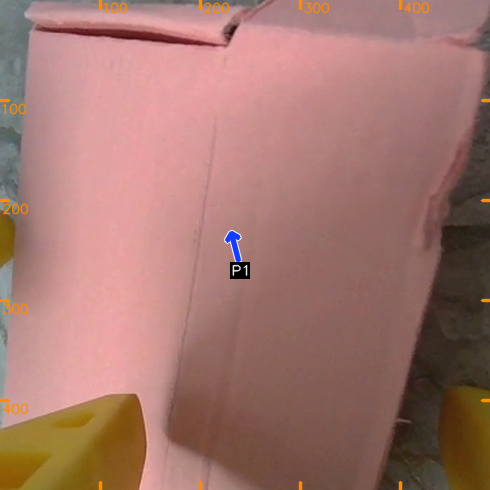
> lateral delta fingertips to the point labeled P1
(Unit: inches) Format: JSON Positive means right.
{"right_in": -0.4}
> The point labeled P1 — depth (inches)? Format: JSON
{"answer_in": 3.3}
